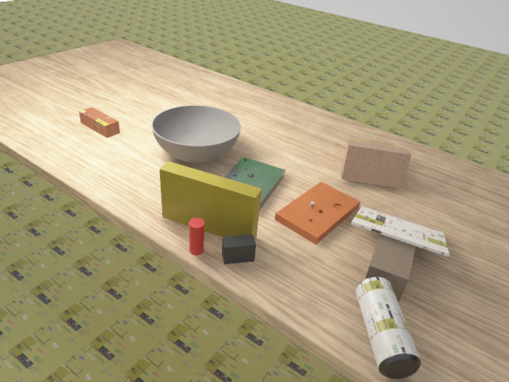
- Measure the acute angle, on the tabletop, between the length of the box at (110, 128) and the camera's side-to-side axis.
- 39 deg.
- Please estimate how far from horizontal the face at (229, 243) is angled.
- 2 deg.
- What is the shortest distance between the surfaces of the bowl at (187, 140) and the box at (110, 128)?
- 110 mm.
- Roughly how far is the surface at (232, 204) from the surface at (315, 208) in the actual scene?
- 189 mm.
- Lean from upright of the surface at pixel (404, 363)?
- 1 deg.
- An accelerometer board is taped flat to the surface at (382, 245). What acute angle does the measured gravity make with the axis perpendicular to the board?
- 0 deg.
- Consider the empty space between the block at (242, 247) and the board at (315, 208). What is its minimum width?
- 94 mm.
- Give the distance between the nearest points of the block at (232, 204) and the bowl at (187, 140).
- 116 mm.
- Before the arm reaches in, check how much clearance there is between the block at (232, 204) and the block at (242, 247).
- 10 mm.
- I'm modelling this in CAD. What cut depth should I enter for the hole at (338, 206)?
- 4 mm.
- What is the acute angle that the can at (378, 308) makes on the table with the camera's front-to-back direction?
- 5 deg.
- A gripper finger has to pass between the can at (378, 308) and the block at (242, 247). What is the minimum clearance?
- 167 mm.
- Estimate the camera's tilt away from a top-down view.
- 54 deg.
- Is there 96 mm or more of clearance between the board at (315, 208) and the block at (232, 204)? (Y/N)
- N.
